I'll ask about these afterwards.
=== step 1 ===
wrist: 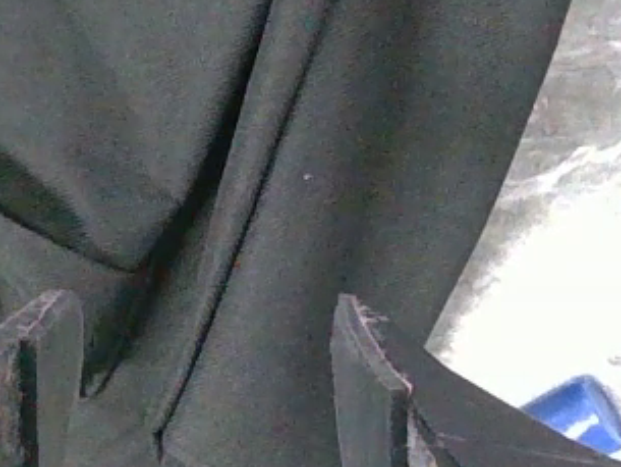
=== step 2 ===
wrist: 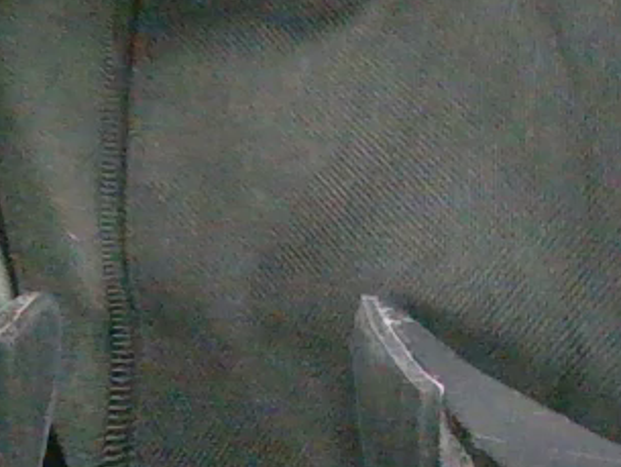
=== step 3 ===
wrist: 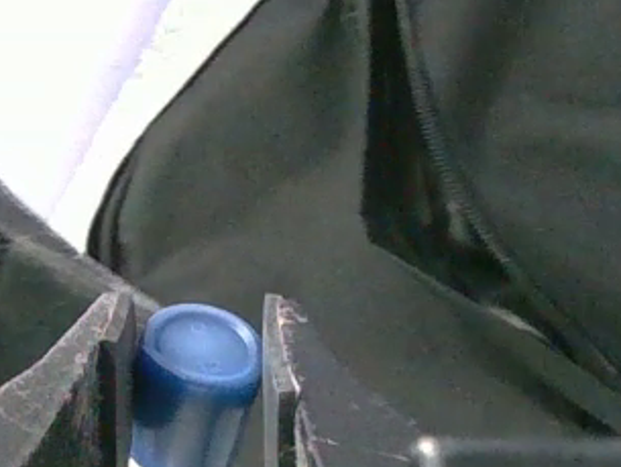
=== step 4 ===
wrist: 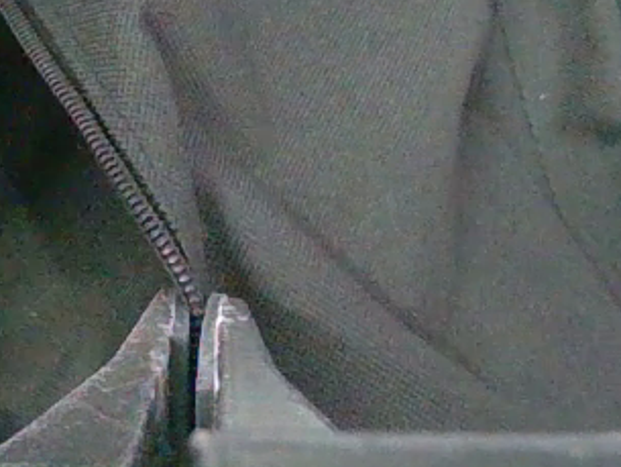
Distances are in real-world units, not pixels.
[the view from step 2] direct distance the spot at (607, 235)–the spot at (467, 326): 0.027 m
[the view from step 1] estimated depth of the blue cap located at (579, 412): 0.229 m
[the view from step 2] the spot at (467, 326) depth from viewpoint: 0.132 m
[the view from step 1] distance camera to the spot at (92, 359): 0.219 m
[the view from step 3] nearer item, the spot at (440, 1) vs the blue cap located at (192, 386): the blue cap located at (192, 386)
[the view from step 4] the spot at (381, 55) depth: 0.206 m
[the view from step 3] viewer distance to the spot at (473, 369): 0.333 m
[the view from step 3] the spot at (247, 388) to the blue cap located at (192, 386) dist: 0.009 m
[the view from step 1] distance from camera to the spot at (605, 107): 0.243 m
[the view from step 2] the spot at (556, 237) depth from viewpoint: 0.137 m
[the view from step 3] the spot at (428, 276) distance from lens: 0.319 m
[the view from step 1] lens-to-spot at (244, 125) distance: 0.198 m
